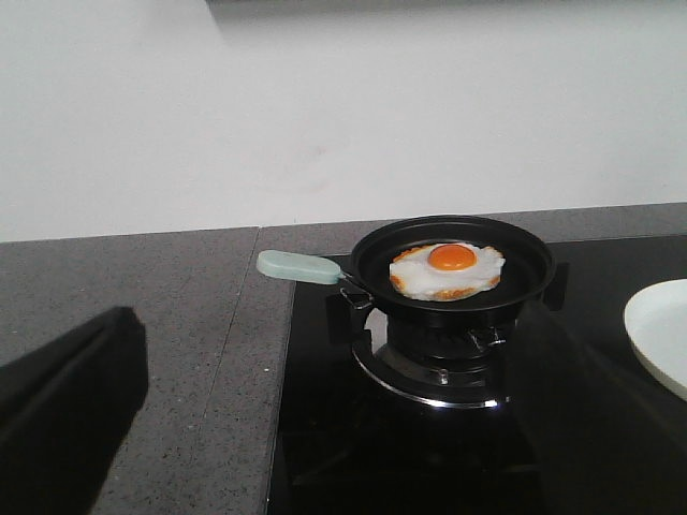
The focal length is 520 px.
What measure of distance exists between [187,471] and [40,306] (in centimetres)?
31.5

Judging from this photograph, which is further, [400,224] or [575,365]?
[400,224]

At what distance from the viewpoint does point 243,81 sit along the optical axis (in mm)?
641

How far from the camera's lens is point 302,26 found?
615mm

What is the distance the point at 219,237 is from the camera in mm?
707

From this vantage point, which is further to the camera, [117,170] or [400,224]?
[117,170]

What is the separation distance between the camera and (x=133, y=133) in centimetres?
66.7

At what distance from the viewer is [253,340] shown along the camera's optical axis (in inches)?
19.81

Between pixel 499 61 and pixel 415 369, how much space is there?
1.314ft

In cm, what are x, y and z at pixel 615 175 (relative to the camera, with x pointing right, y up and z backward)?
(36.3, 7.8, -70.9)

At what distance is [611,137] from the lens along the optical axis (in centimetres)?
68.4

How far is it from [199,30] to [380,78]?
0.22 metres

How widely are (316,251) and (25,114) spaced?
394mm

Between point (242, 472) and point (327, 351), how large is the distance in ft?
0.45

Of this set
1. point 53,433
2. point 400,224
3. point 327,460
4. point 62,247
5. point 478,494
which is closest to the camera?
point 53,433

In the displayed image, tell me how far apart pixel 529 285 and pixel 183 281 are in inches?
15.01

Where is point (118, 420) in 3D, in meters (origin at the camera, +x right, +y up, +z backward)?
(-0.036, -0.030, -0.085)

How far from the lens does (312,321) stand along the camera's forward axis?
52.0cm

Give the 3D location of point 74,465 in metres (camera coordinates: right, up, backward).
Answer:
(-0.038, -0.032, -0.074)

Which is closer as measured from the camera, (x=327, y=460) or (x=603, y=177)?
(x=327, y=460)

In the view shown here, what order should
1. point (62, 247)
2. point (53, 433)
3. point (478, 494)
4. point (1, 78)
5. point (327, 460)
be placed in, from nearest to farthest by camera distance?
point (53, 433) → point (478, 494) → point (327, 460) → point (1, 78) → point (62, 247)

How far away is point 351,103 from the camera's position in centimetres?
65.7

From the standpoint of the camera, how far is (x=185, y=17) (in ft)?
1.99
